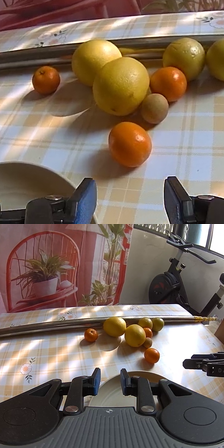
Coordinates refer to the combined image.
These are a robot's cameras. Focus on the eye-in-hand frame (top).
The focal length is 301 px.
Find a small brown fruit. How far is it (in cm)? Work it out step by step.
Pixel: (155, 108)
Edge pixels: (140, 118), (165, 100)
Apparent size = √((165 − 140)² + (118 − 100)²) = 31 px
Actual size ≈ 3.0 cm
Distance = focal length × actual size ÷ apparent size = 301 × 3.0 ÷ 31 = 29.1 cm
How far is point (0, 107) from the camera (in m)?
0.365
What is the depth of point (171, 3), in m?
0.831
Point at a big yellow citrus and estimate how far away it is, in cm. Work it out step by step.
Pixel: (120, 86)
Edge pixels: (103, 110), (138, 61)
Apparent size = √((138 − 103)² + (110 − 61)²) = 60 px
Actual size ≈ 5.9 cm
Distance = focal length × actual size ÷ apparent size = 301 × 5.9 ÷ 60 = 29.6 cm
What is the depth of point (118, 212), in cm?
22.9
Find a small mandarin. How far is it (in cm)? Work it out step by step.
Pixel: (46, 80)
Edge pixels: (46, 66), (46, 96)
Apparent size = 96 − 66 = 30 px
Actual size ≈ 3.7 cm
Distance = focal length × actual size ÷ apparent size = 301 × 3.7 ÷ 30 = 37.1 cm
